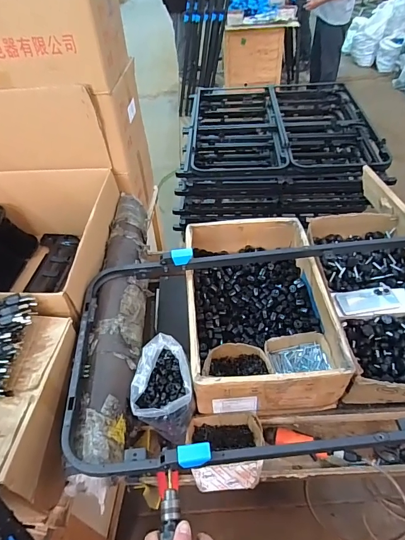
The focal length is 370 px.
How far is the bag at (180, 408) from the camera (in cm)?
84.1
